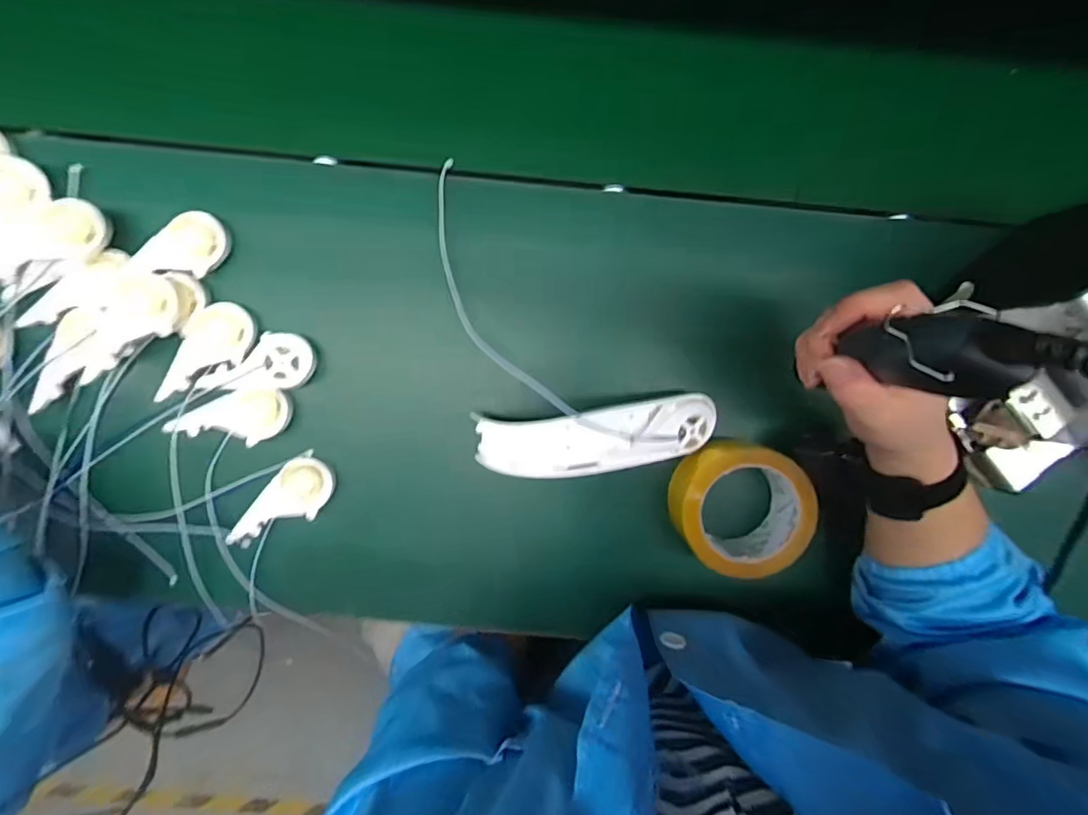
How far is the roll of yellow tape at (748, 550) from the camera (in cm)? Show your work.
Edges: (667, 507), (819, 507)
Physical size ≈ 12.5 cm
Apparent size = 819 - 667 = 152 px
Focal length ≈ 510 px
Depth = focal length * physical size / apparent size = 510 * 12.5 / 152 = 41.9 cm
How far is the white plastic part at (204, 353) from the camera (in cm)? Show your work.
Edges: (161, 384), (257, 335)
Physical size ≈ 8.9 cm
Apparent size = sqrt((257 - 161)^2 + (384 - 335)^2) = 108 px
Depth = focal length * physical size / apparent size = 510 * 8.9 / 108 = 42.0 cm
